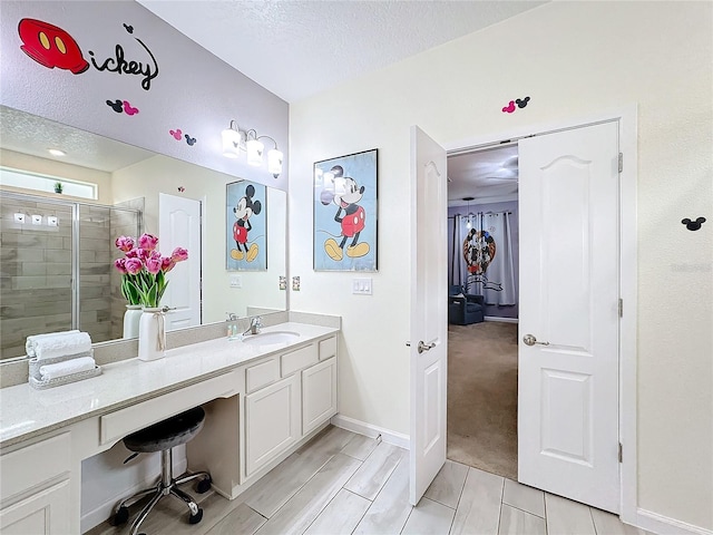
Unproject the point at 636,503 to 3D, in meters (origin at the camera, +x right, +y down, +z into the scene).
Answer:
(1.44, 1.21, 1.55)

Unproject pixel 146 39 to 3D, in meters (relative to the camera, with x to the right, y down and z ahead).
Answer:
(-1.25, -1.35, 1.80)

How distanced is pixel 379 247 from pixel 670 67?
5.96 feet

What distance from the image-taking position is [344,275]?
8.23 ft

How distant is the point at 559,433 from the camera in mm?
1744

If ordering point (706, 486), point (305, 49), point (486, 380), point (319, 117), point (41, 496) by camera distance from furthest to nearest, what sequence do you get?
point (486, 380) > point (319, 117) > point (305, 49) > point (706, 486) > point (41, 496)

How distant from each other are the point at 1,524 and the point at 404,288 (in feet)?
6.77

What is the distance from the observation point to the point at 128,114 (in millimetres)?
1739

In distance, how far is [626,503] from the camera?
1.56m

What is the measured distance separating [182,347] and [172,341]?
3.0 inches

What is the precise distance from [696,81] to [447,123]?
1193mm

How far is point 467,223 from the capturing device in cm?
719

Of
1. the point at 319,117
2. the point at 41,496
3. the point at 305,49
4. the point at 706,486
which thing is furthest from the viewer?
the point at 319,117

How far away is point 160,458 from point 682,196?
3.10 metres

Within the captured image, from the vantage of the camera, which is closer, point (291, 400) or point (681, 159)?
point (681, 159)

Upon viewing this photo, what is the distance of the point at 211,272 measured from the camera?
7.27 ft

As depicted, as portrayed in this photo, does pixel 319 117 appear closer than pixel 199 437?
No

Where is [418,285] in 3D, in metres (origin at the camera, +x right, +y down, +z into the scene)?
(0.34, 0.10, 1.67)

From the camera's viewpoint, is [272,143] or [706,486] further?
[272,143]

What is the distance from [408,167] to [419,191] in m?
0.62

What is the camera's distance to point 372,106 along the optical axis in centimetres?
237

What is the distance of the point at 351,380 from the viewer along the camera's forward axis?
2502mm

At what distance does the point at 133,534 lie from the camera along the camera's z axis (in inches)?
55.4
